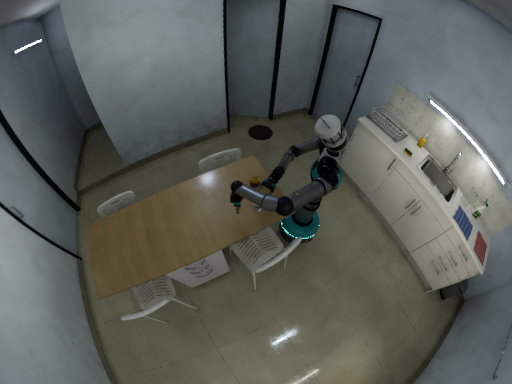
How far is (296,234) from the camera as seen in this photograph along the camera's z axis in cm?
160.0

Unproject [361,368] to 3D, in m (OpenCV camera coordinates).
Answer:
(1.038, 1.737, 1.149)

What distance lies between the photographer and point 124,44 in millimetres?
1192

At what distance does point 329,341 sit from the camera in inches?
53.49

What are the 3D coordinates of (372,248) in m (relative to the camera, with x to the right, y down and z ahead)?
(1.342, 0.651, 1.907)

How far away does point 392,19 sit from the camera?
1.16 metres

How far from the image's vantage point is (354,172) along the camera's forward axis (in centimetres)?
218.7

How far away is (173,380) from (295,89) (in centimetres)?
404.2

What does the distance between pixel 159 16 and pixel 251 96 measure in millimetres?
1878

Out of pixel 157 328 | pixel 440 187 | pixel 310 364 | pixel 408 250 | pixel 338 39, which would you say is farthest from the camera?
pixel 338 39

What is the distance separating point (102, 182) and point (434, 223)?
13.408 feet

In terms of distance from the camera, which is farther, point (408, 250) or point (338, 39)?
point (338, 39)

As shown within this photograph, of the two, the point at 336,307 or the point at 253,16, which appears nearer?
the point at 336,307

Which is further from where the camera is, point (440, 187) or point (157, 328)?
point (440, 187)

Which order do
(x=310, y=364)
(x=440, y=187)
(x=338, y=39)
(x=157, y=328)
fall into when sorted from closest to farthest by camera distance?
(x=310, y=364), (x=157, y=328), (x=440, y=187), (x=338, y=39)

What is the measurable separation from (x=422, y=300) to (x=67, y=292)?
12.865 feet

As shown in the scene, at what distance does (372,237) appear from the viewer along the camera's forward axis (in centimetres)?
198.5

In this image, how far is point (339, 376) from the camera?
1129 mm

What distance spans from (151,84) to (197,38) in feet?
2.32

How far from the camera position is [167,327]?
1371 mm

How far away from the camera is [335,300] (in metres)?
1.59

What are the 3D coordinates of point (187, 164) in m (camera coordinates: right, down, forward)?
(-0.912, -0.366, 2.471)

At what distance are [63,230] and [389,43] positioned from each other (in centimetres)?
440.5
